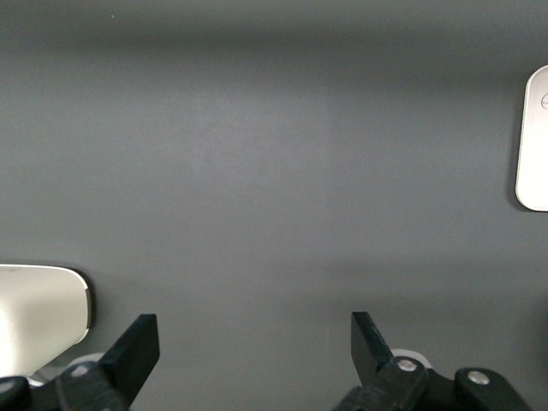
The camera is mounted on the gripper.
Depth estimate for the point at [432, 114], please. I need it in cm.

51.0 centimetres from the camera.

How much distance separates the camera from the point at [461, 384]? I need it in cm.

Estimated at 9.5 centimetres.

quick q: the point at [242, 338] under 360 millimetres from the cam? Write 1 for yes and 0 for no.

0

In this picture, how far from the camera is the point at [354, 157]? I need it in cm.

Looks like 52.2 centimetres.

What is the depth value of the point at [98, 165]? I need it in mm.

That's 544 millimetres.

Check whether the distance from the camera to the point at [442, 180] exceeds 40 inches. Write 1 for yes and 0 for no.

0

